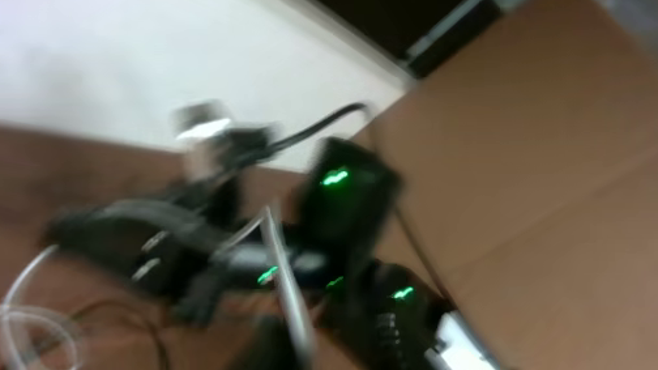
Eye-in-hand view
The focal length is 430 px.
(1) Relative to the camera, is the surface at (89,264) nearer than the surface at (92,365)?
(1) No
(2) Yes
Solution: 2
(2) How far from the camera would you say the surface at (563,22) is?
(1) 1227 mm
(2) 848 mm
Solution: 2
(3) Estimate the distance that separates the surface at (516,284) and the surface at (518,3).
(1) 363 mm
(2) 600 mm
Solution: 2
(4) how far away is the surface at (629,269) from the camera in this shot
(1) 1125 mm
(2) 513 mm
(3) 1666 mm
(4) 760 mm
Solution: 4
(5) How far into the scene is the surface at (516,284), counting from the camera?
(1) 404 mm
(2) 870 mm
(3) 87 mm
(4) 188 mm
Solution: 2
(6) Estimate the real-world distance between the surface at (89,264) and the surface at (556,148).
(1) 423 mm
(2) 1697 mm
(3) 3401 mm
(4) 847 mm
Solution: 4
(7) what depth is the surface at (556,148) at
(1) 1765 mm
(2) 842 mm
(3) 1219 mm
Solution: 2
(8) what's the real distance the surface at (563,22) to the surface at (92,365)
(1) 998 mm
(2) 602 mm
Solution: 1
